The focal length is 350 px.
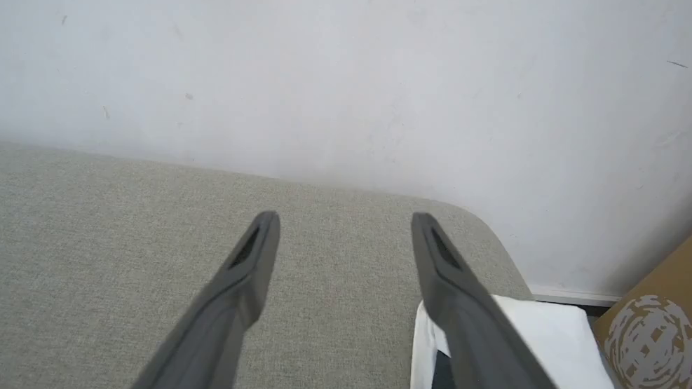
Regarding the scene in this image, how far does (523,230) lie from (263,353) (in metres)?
0.576

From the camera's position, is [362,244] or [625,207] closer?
[362,244]

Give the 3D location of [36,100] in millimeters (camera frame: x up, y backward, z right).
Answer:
(136, -479, -451)

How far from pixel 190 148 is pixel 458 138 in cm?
41.8

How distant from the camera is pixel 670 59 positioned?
0.453 meters

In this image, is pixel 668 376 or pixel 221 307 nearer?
pixel 221 307

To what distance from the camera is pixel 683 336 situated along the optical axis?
1.986ft

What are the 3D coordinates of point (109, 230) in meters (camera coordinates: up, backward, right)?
(-0.032, -0.305, -0.211)

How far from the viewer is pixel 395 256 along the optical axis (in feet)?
1.199

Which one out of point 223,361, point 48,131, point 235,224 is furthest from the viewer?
point 48,131

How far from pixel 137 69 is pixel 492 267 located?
1.710 ft

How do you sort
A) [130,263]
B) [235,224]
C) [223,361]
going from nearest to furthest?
[223,361] < [130,263] < [235,224]

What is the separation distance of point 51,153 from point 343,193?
34.4 centimetres

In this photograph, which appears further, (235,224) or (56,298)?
(235,224)

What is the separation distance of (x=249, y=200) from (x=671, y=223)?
80.0 cm

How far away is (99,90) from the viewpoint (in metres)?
0.470

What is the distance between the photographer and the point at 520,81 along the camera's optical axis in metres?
0.473

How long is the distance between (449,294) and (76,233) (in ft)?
1.100

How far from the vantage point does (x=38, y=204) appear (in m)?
0.312

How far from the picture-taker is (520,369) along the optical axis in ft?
0.202

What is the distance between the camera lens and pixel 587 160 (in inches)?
22.12

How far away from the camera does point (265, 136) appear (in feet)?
1.716

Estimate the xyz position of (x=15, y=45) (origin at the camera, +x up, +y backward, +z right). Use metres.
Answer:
(0.197, -0.427, -0.439)
